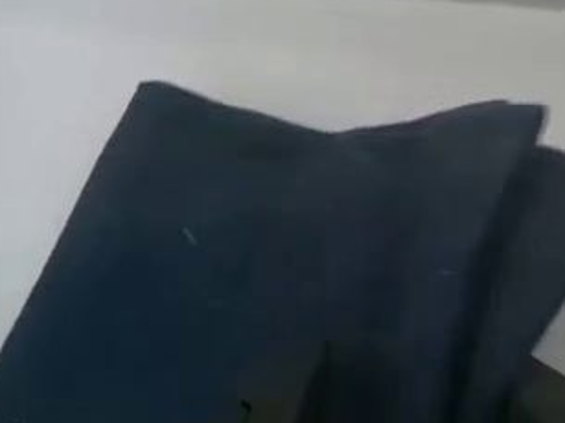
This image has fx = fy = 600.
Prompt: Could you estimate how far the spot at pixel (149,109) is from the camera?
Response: Approx. 15.1 centimetres.

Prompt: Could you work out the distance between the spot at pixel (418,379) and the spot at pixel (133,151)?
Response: Approx. 8.7 centimetres.

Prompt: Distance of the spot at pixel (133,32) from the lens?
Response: Approx. 17.5 centimetres.

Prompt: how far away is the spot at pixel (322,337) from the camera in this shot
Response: Approx. 11.0 centimetres.

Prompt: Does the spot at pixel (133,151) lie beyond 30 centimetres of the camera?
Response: No.

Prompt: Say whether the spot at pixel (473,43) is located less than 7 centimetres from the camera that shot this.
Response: No.

